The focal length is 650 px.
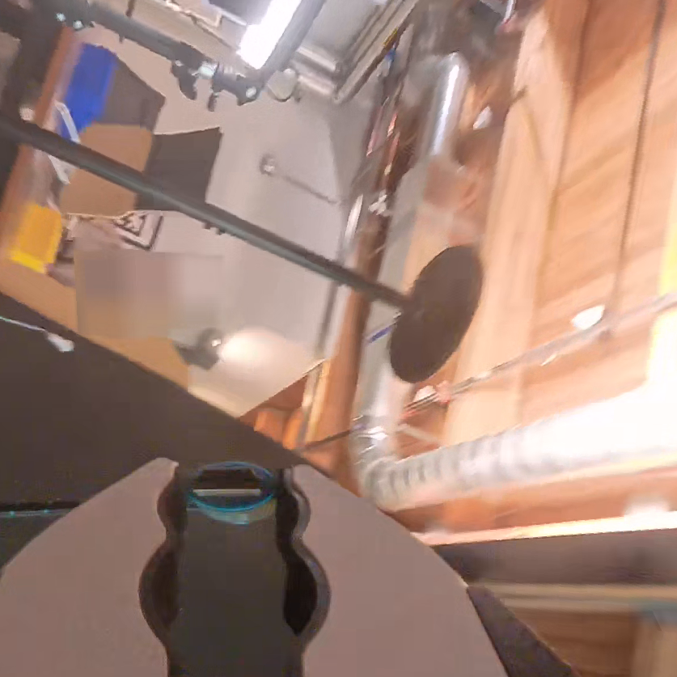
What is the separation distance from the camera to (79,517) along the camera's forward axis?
0.098 meters

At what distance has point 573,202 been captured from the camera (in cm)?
450.9

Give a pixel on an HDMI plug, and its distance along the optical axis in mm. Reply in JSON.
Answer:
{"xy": [226, 492], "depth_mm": 125}

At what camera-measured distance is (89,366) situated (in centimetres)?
59.4

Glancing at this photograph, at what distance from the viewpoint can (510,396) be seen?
402.4cm

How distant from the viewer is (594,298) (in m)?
3.925

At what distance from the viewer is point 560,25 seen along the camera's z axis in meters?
5.162

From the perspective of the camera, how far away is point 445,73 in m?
5.037

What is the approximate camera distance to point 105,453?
0.579 metres
